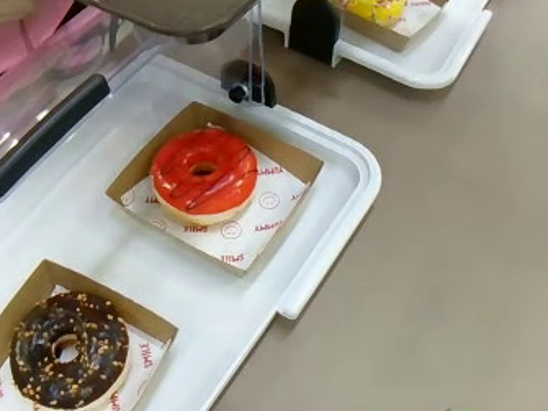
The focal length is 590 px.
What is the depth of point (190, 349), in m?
0.447
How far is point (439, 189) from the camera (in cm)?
53.7
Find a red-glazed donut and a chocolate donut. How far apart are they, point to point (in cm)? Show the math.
Red-glazed donut: at (205, 171), depth ≈ 50.1 cm
Chocolate donut: at (80, 323), depth ≈ 41.8 cm
Offset across the image ≈ 14.8 cm
Depth offset = 50.1 − 41.8 = 8.3 cm
Straight-line distance = √(offset across the image² + depth offset²) = √(14.8² + 8.3²) = 17.0 cm
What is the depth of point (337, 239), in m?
0.475
